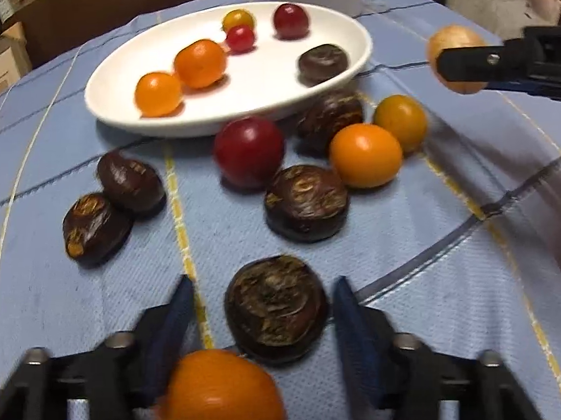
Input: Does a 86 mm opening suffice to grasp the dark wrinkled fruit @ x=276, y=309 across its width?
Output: yes
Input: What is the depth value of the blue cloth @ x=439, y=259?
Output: 132 mm
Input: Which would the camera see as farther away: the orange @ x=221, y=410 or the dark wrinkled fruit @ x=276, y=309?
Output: the dark wrinkled fruit
